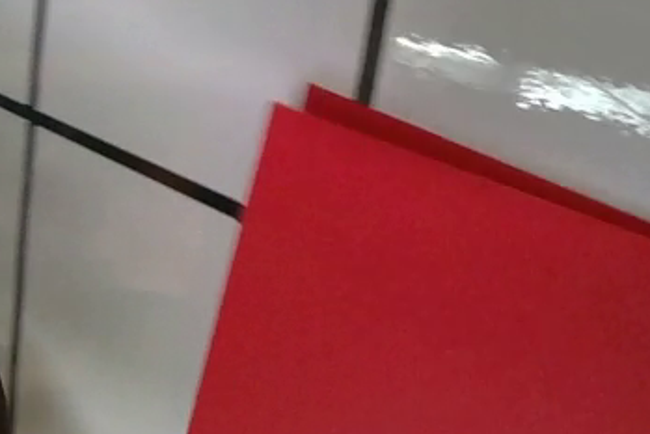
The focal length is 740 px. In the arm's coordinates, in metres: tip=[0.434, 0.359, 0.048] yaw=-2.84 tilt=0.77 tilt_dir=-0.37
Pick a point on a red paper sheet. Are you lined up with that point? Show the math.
Red paper sheet: at (447, 349)
Where the gripper would land if lowered straight down: (453, 331)
Offset right in the picture ≈ -0.001 m
Offset up in the picture ≈ -0.003 m
Picture right, in the arm's axes = (cos(yaw), sin(yaw)) = (cos(-2.84), sin(-2.84)) = (-0.955, -0.297)
Picture up, in the arm's axes = (-sin(yaw), cos(yaw)) = (0.297, -0.955)
Move = offset right × picture right + offset up × picture up = -0.001 × (-0.955, -0.297) + (-0.003) × (0.297, -0.955) = (0.000, 0.003) m
Goal = tip + move = (0.434, 0.359) + (0.000, 0.003) = (0.434, 0.362) m
Distance to move = √(0.000² + 0.003²) = 0.003 m
Lined up (within 0.02 m)? 0.003 < 0.02, so yes
